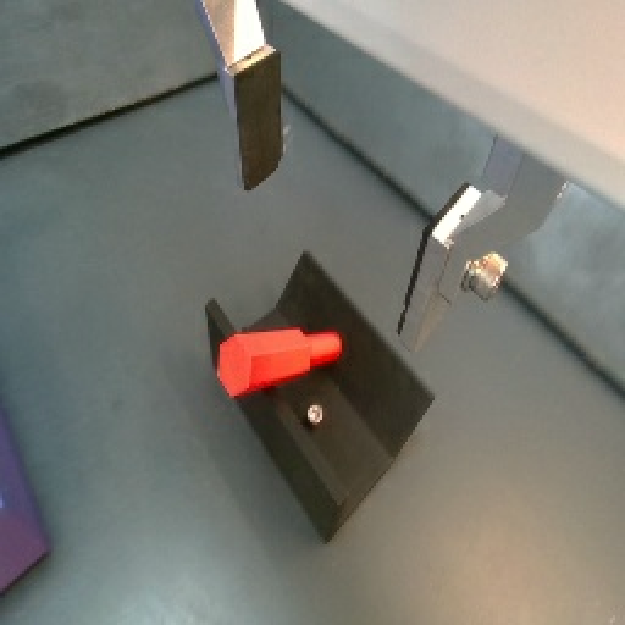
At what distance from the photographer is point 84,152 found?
37.8 centimetres

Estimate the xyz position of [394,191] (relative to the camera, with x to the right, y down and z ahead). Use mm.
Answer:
(92, -95, 393)

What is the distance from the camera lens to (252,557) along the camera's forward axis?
8.31 inches

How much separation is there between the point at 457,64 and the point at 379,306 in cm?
25.0

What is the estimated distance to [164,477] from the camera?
228mm

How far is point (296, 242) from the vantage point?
0.342m

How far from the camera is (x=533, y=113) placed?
6.1 cm

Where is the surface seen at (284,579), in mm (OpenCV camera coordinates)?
(-11, 108, 207)

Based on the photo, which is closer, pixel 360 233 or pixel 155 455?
pixel 155 455

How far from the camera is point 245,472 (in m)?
0.235

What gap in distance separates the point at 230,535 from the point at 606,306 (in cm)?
30.7

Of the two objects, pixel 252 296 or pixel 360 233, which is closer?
pixel 252 296

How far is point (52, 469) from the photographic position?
224 mm

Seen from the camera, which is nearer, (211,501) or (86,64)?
(211,501)

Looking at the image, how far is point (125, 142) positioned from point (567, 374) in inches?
17.17

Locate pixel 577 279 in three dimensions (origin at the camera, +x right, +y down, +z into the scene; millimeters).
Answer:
(221, -22, 307)

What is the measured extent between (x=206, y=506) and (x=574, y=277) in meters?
0.309

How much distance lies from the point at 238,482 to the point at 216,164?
0.826ft

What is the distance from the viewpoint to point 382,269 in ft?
1.096

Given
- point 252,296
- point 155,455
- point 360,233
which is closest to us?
point 155,455

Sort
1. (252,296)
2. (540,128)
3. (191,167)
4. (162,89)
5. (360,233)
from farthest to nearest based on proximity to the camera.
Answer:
1. (162,89)
2. (191,167)
3. (360,233)
4. (252,296)
5. (540,128)

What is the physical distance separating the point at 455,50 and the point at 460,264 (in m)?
0.049

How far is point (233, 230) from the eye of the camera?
1.121 feet
